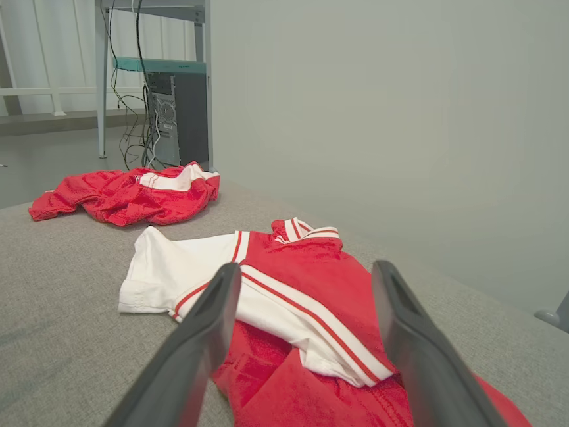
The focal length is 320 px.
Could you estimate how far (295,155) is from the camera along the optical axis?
2.539 ft

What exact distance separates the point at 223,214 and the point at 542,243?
1.627ft

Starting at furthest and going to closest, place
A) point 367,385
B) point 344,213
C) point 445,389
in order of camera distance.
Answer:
point 344,213, point 367,385, point 445,389

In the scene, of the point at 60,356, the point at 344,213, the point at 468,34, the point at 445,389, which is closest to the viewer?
the point at 445,389

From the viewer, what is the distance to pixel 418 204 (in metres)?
0.604

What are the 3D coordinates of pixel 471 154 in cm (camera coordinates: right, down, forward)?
(31.1, -9.9, 51.9)

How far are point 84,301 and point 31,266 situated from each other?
0.086m

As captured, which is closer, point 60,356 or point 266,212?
point 60,356

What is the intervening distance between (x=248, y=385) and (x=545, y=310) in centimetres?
55.8

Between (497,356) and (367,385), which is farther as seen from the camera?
(497,356)

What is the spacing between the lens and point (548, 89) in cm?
42.9

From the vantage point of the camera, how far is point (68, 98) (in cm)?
190.2

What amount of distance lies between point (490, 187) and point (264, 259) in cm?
42.6

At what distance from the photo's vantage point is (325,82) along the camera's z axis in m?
0.662

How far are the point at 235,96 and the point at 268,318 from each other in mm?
742

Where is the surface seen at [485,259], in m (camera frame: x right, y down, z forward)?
(0.355, 0.081, 0.548)

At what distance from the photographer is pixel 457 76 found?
501 mm

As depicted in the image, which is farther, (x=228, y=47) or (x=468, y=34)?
(x=228, y=47)

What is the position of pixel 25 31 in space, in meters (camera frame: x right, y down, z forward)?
(-1.320, -0.932, 1.650)

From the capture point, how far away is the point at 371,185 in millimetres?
658

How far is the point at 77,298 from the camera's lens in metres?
0.272

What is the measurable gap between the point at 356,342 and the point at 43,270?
29.1cm

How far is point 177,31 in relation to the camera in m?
1.986
